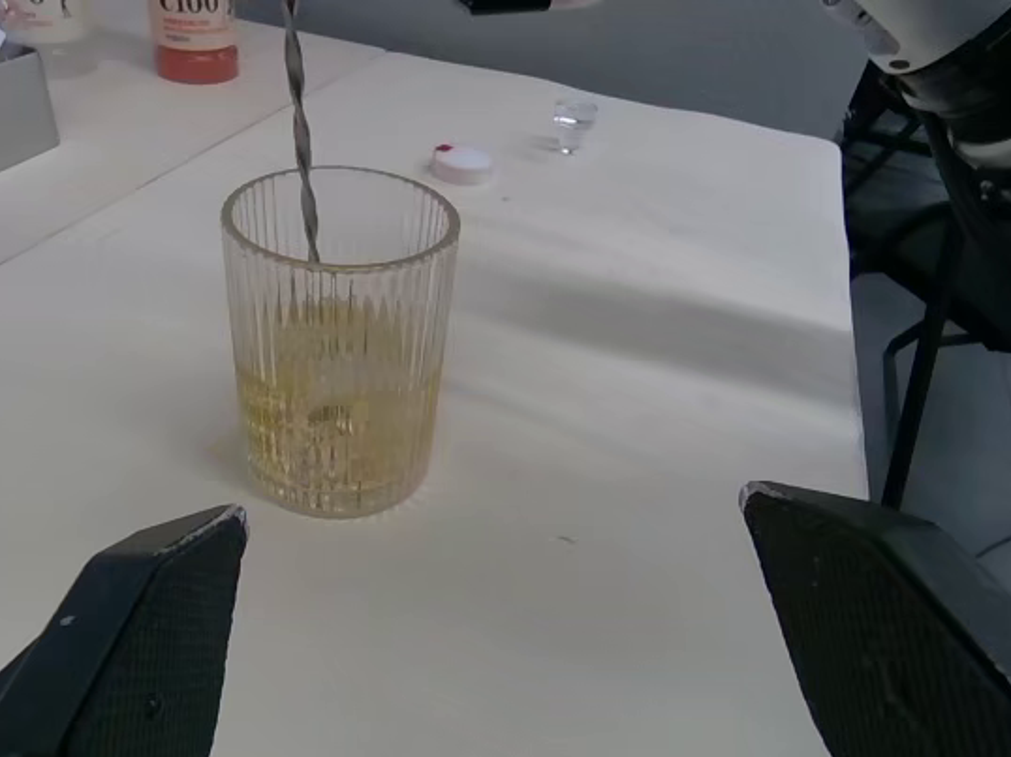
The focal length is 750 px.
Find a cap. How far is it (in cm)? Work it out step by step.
Position in the image: (459, 162)
Edge pixels: (431, 161), (489, 170)
Apparent span = sqrt((489 - 431)**2 + (170 - 161)**2) = 59 px
Actual span ~ 3.6 cm
Distance from the camera = focal length * actual span / apparent span = 750 * 3.6 / 59 = 45.8 cm
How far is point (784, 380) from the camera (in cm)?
33.6
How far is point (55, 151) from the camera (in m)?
0.451
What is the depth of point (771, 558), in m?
0.096
